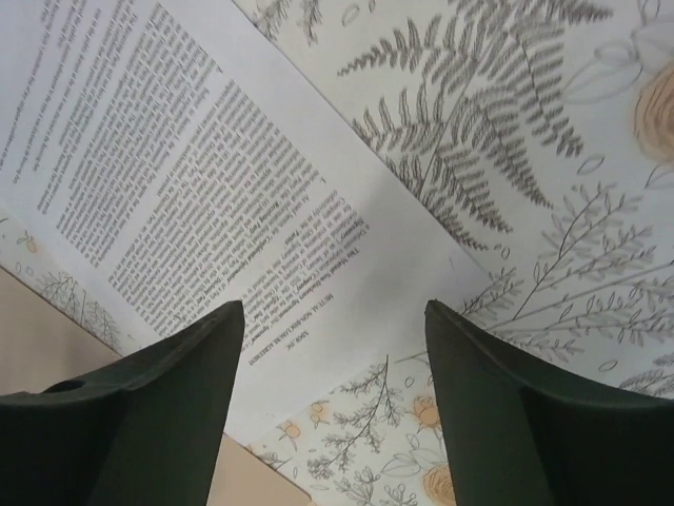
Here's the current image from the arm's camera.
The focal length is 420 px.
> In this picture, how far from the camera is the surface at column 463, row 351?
~10.2 cm
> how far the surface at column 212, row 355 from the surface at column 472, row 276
~12.1 cm
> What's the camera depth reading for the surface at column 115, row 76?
~20.7 cm
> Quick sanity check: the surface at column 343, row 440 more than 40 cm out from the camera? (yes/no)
no
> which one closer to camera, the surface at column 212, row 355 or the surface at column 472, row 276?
the surface at column 212, row 355
